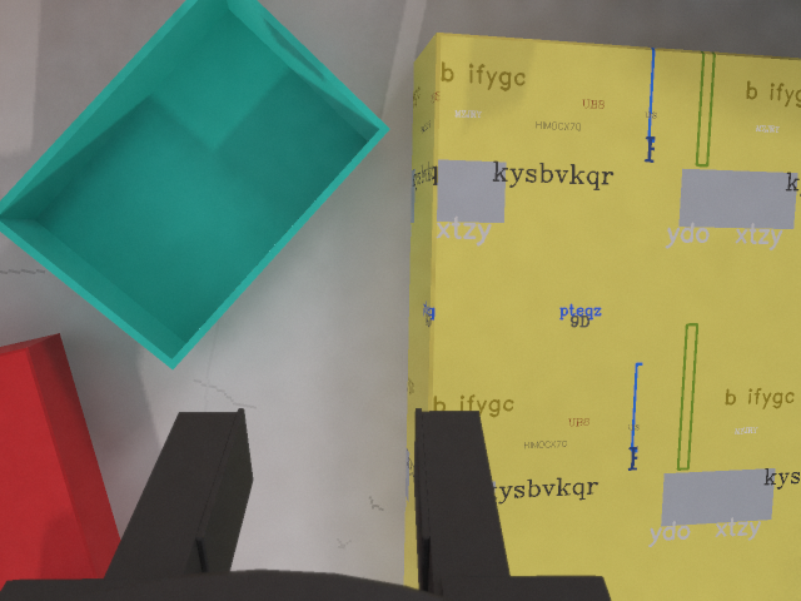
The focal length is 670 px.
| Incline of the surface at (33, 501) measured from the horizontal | 0 degrees |
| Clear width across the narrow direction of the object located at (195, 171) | 4.3 cm |
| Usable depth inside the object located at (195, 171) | 2.0 cm |
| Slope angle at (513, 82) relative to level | 0 degrees |
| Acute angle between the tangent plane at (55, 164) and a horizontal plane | 89 degrees |
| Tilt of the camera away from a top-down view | 11 degrees |
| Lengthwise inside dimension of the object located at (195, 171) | 6.5 cm |
